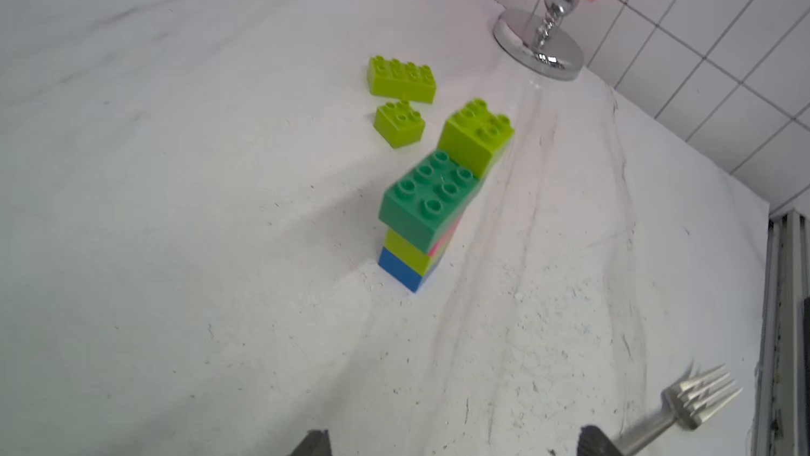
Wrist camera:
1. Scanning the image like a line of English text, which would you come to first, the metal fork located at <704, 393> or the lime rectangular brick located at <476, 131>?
The lime rectangular brick
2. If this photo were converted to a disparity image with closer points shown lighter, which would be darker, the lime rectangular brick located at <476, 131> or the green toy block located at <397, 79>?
The green toy block
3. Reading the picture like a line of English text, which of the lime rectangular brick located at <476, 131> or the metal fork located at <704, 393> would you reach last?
The metal fork
